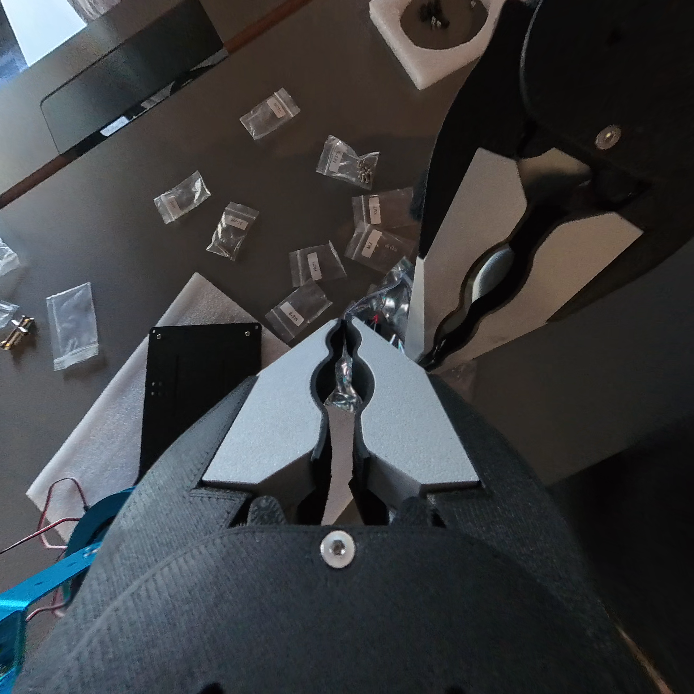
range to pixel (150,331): 32.0 centimetres
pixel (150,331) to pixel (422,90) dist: 39.3 centimetres
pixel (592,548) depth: 26.7 centimetres
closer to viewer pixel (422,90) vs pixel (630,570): pixel (630,570)
